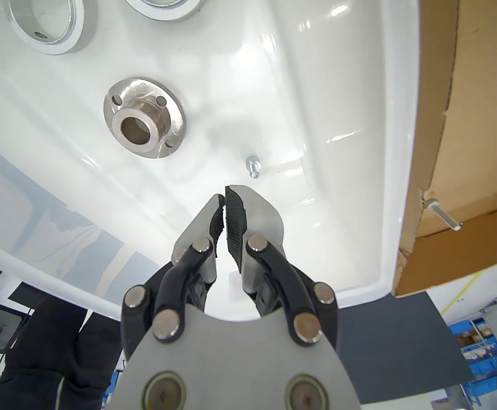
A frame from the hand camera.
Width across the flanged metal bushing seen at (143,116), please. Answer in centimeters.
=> 5.1 centimeters.
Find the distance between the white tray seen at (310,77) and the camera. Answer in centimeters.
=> 12.3 centimeters.
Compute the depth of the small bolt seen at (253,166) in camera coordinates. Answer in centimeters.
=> 16.0 centimeters.
